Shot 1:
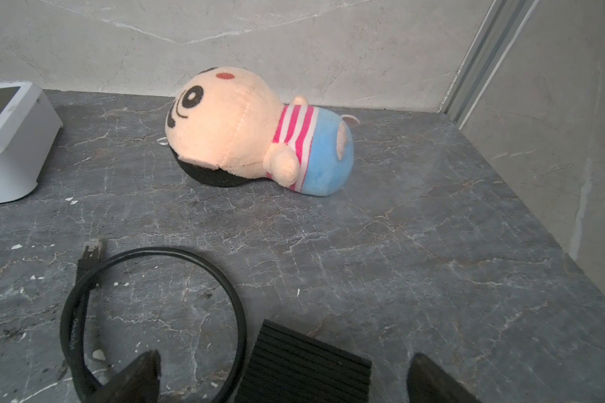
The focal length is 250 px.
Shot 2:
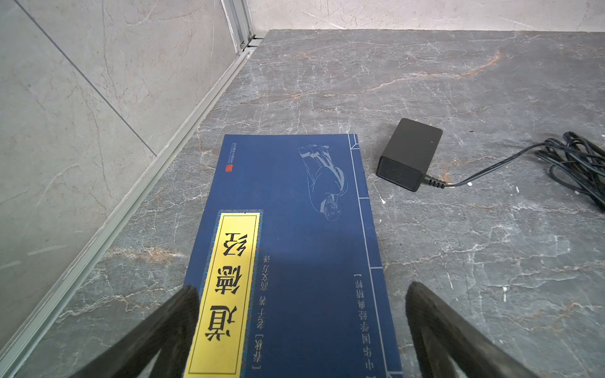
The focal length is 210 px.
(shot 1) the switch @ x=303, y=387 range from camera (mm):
131
